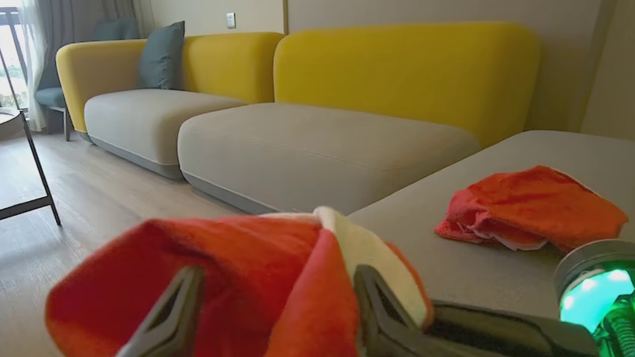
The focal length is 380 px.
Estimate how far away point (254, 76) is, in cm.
198.4
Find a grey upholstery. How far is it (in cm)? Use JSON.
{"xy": [284, 157], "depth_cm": 120.5}
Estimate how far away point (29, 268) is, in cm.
125.3
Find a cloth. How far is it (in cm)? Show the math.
Location: (526, 209)
Edges: (530, 249), (533, 167)
Size in the image = √((533 - 530)² + (249 - 167)²) = 82 px
Actual size ≈ 10.8 cm
Distance from the camera = focal length × actual size / size in the image = 380 × 10.8 / 82 = 50.0 cm
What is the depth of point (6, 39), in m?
2.879
